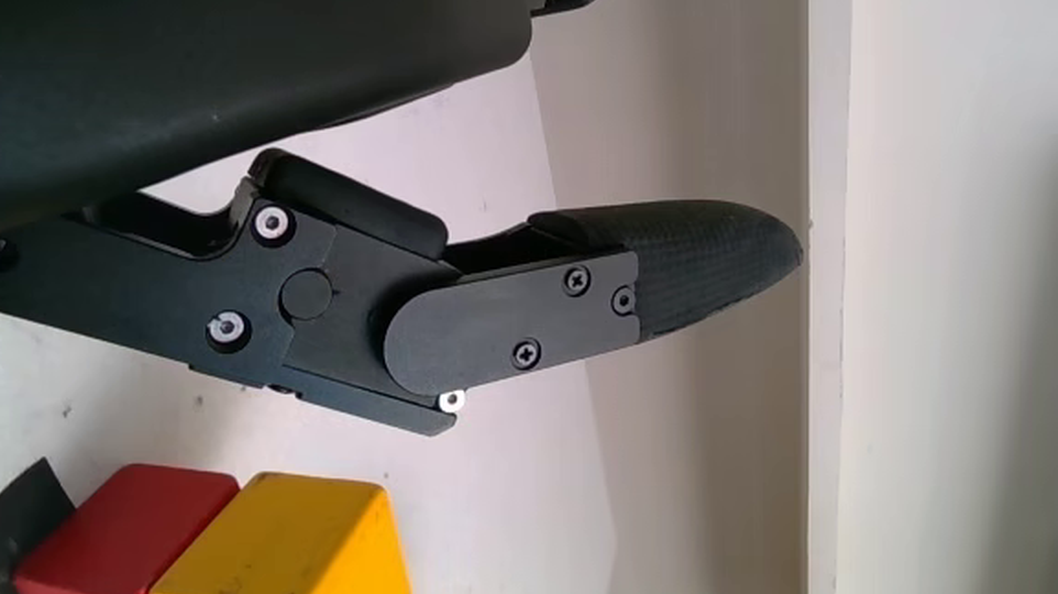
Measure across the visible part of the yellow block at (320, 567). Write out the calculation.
Actual size ≈ 5.9 cm
Edge pixels: (171, 567), (404, 567)
Size in the image = 404 − 171 = 233 px
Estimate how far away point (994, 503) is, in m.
0.62
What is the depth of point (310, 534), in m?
0.17
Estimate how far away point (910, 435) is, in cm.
61.3
